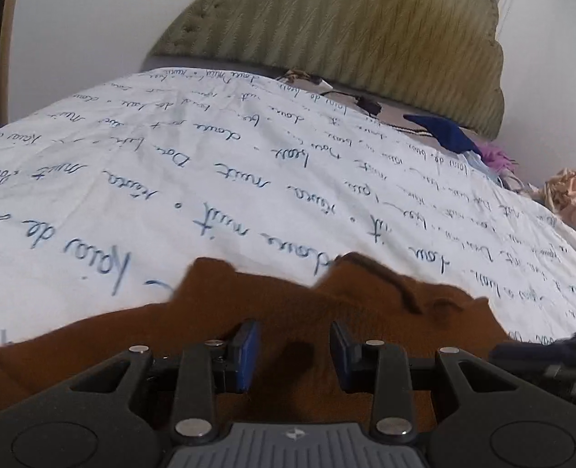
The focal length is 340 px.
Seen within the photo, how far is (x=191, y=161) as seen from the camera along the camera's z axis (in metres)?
0.265

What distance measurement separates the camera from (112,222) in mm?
184

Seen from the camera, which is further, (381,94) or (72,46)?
(381,94)

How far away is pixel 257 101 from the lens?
42.4cm

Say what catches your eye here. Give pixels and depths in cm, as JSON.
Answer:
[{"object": "olive padded headboard", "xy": [368, 23], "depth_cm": 102.3}, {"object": "white bed sheet", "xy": [253, 170], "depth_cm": 28.8}, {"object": "blue cloth", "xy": [450, 133], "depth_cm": 102.6}, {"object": "brown knit garment", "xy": [299, 320], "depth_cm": 17.5}]

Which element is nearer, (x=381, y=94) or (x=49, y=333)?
(x=49, y=333)

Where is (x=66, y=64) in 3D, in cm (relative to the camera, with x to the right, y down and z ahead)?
(-59.2, -46.0, 69.8)

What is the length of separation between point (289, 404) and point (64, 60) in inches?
38.32

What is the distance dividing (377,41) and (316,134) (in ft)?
3.112

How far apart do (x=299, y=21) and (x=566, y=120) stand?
1.870 meters

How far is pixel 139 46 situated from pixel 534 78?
2.327 m

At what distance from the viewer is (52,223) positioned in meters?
0.161

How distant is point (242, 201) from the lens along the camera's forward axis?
247mm

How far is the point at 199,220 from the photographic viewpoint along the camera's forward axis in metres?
0.215

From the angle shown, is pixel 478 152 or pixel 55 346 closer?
pixel 55 346

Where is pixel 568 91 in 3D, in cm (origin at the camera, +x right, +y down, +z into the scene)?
(180.0, -95.0, 152.3)

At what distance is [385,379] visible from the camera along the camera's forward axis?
0.262 feet

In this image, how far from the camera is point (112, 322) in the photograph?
13.9cm
